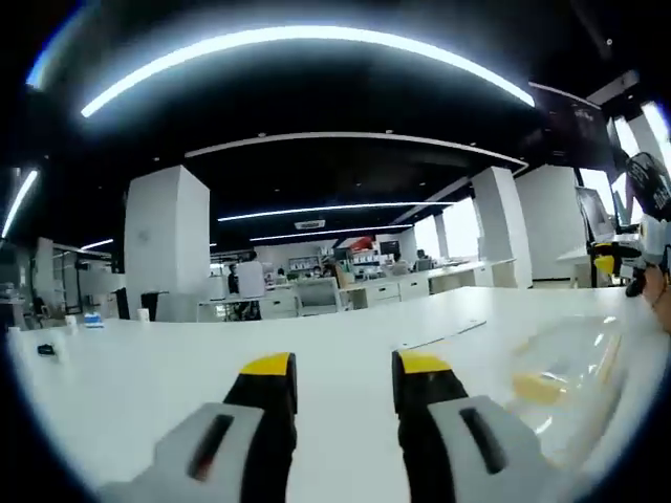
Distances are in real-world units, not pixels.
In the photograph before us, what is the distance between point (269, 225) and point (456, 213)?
4829mm

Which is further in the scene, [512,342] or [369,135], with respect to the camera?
[369,135]

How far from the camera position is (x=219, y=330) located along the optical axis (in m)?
0.821

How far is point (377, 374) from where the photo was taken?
14.56 inches

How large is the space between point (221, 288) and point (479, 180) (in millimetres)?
5125

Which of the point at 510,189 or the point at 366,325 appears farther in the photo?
the point at 510,189

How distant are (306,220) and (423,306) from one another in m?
4.437

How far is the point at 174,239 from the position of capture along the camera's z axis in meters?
2.171

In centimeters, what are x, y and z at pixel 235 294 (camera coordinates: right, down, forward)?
(-131.4, 55.5, 248.1)

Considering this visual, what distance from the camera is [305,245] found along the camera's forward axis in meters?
5.129

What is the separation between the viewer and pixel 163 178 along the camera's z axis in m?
2.223

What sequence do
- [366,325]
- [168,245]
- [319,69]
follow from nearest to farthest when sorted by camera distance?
[366,325], [319,69], [168,245]

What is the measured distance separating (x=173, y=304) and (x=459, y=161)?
15.742ft

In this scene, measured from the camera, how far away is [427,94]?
2.036m

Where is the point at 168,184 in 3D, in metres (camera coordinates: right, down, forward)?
(-2.360, -0.888, 2.231)

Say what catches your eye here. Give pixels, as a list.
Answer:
- white counter (136, 388)
- clear plastic storage box (566, 366)
- yellow latch (538, 388)

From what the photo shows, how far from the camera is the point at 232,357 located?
498mm

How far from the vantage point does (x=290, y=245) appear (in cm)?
511.7
